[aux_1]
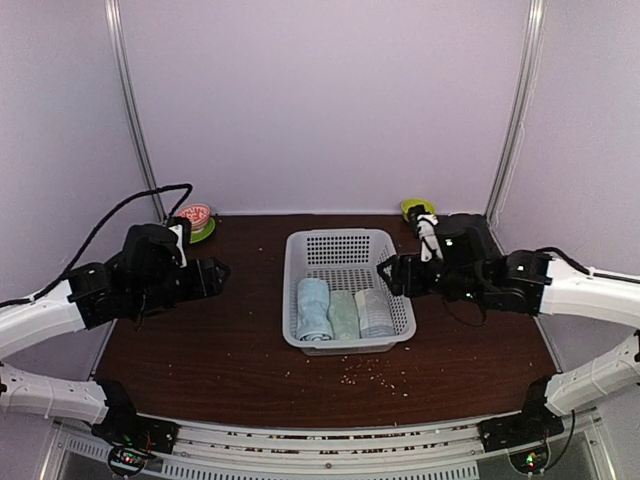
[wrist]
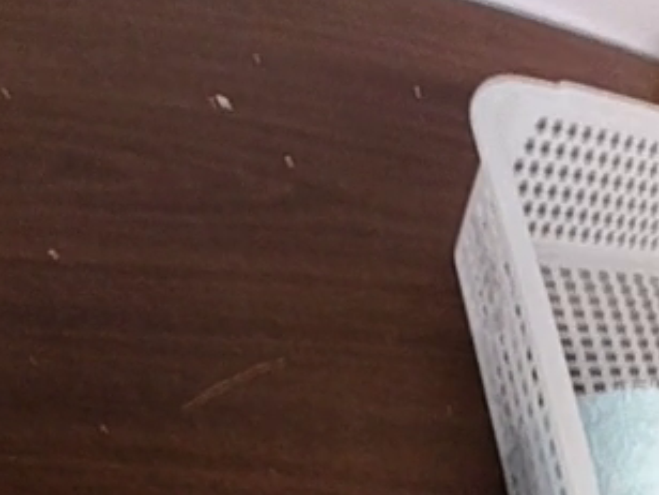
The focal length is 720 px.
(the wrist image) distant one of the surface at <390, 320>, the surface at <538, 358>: the surface at <390, 320>
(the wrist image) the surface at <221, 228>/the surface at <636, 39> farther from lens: the surface at <636, 39>
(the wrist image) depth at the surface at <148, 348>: 32 cm
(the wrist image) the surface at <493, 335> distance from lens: 35 cm
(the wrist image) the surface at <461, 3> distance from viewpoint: 57 cm
